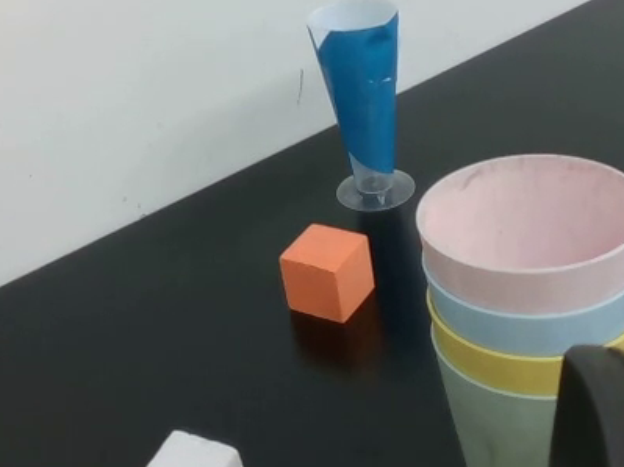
**Which way in the image would the orange cube at (326,270) need to slide to cover the pink cup at (527,233), right or left?**
right

**To give the pink cup at (527,233) more sideways clearance from the orange cube at (326,270), which way should the pink cup at (527,233) be slid in the image, left or right?**
right

